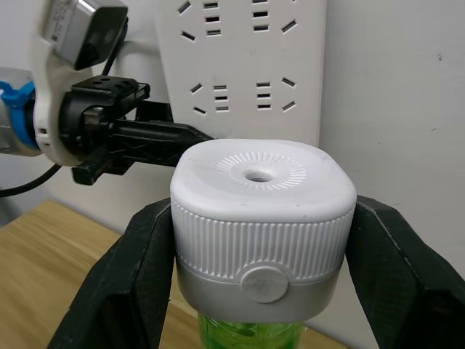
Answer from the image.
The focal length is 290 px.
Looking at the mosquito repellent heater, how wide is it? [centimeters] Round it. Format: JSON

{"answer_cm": 5}

